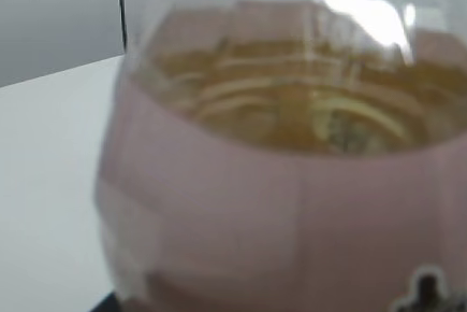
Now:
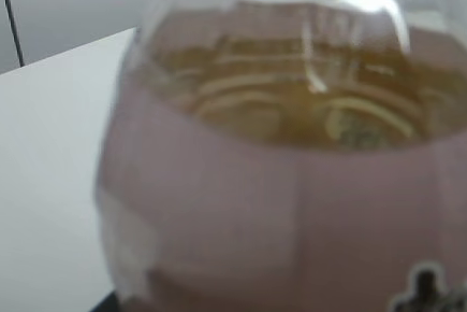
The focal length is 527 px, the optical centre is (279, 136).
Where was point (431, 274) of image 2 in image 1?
on the gripper
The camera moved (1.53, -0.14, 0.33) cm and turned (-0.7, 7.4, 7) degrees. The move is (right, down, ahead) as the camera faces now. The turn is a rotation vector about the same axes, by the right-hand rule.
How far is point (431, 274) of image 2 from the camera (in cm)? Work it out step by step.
In image 1: it moves with the camera, so can't triangulate
Estimated depth ≈ 10.6 cm
